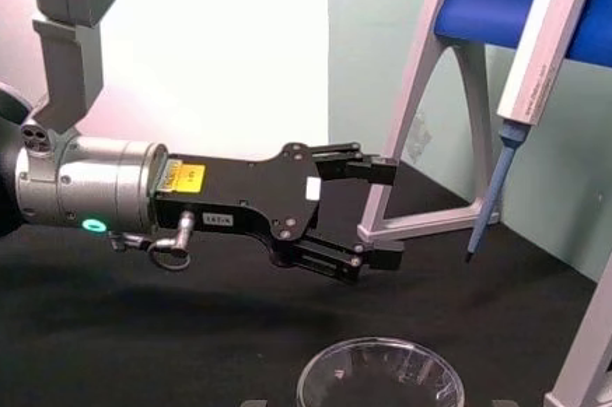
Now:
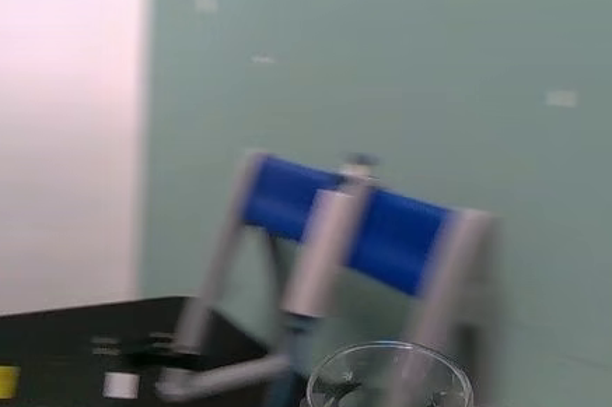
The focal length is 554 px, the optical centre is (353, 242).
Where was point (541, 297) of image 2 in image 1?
out of view
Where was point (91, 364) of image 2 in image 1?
[282, 169]
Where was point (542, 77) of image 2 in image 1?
out of view
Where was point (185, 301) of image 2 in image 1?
hidden
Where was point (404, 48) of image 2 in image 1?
out of view
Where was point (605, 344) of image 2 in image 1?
out of view
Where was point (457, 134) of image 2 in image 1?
out of view
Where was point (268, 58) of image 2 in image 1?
out of view
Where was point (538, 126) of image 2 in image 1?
out of view
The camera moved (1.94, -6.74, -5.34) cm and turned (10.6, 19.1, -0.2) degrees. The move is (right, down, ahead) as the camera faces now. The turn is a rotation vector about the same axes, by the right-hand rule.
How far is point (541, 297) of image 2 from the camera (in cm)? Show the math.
Match in image 1: out of view, so can't triangulate
Depth by eye ≈ 43.8 cm
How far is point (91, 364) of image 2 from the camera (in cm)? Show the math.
Match in image 1: (282, 169)
Lens distortion: small
Corrected for the turn = (282, 169) rotated by (-10.6, -19.1, 0.2) degrees = (79, 270)
Disparity in y = 270 - 364 = -94 px
Pixels from centre = 270 - 242 = 28 px
Depth = (focal length * move down - pixels from centre * move ahead) / disparity = (554 * (-6.74) - 28 * (-5.34)) / (-94) = (-3733.96 - (-149.52)) / (-94) = -3584.44 / (-94) = 38.1 cm
